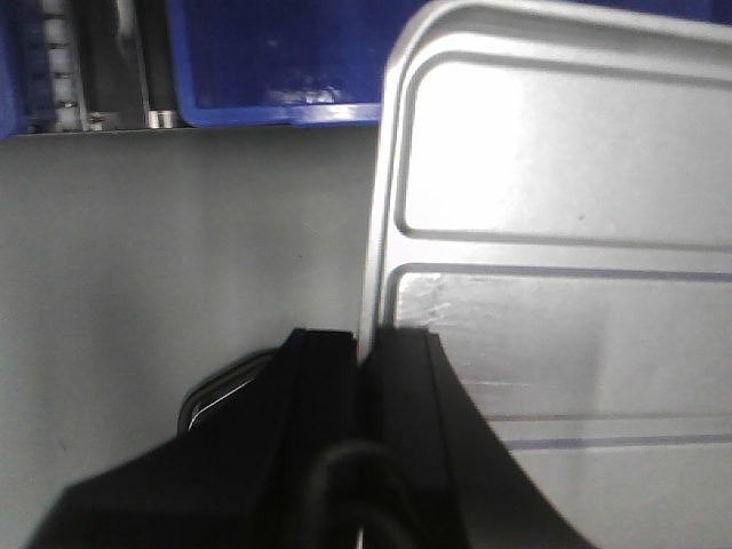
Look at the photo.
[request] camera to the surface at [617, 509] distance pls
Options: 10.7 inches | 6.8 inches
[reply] 6.8 inches
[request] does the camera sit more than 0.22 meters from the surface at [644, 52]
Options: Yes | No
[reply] No
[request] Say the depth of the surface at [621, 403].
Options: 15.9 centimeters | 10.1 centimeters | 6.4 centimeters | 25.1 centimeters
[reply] 15.9 centimeters
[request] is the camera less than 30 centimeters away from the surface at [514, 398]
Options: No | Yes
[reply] Yes
